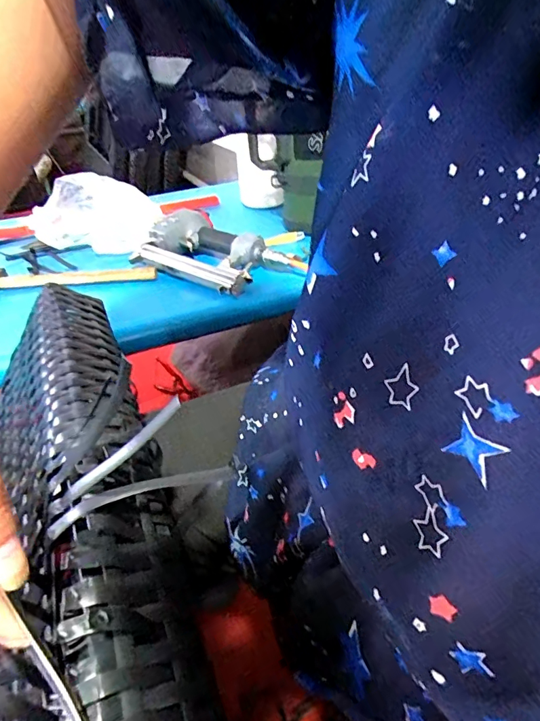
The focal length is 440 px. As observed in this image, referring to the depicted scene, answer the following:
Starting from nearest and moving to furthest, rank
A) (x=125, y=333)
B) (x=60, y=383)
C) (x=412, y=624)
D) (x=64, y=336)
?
(x=412, y=624) → (x=60, y=383) → (x=64, y=336) → (x=125, y=333)

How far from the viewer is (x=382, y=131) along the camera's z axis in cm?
16.6

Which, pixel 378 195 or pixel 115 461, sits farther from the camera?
pixel 115 461

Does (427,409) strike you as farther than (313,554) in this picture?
No

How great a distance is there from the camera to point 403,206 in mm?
167

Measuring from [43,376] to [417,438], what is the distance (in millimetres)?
311

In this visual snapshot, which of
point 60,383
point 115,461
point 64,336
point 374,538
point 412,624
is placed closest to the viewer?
point 412,624

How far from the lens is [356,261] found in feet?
0.62

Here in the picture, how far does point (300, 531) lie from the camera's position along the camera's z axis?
295mm

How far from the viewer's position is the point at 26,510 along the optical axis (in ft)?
1.02

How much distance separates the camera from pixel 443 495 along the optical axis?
156 mm

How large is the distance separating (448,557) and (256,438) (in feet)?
0.82

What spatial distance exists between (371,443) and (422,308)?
5.8cm

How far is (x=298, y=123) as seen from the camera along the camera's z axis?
26.2cm

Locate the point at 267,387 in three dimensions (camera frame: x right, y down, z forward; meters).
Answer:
(-0.002, 0.027, 0.441)

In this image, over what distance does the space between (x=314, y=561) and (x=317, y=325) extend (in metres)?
0.15

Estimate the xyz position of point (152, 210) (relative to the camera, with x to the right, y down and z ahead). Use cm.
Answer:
(-26.1, -33.6, 99.2)

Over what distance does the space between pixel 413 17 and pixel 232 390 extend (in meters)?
0.38

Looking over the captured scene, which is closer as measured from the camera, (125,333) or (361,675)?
(361,675)

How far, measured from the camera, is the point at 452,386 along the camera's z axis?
0.15m

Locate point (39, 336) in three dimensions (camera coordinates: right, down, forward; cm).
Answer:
(-21.3, -2.2, 41.0)

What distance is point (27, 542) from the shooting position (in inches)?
11.64

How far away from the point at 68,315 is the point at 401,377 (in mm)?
365
